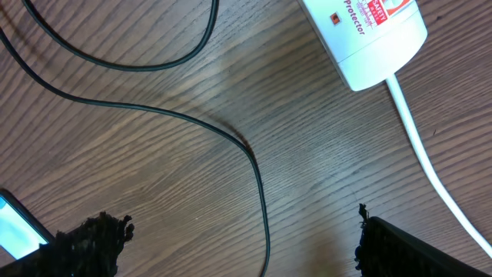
Query: In 3D, how far are the fingertips from the phone in m? Number only.
Result: 0.379
